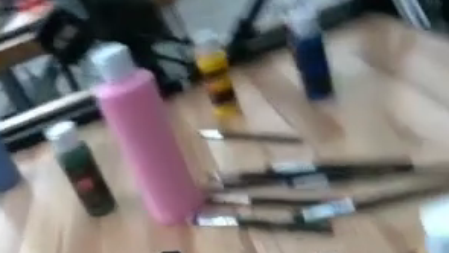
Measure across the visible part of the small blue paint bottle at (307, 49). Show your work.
Real size: about 10.3 cm
Endpoints: (299, 6), (318, 99)
Size in pixels = sqrt((318 - 299)^2 + (99 - 6)^2) = 95 px
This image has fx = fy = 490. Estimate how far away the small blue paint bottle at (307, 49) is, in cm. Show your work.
Depth = focal length * real size / size in pixels = 490 * 10.3 / 95 = 53.1 cm
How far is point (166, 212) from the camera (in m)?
0.455
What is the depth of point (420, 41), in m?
0.617
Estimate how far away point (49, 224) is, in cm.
53.0
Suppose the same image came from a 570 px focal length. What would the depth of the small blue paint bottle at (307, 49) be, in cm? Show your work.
Depth = focal length * real size / size in pixels = 570 * 10.3 / 95 = 61.8 cm
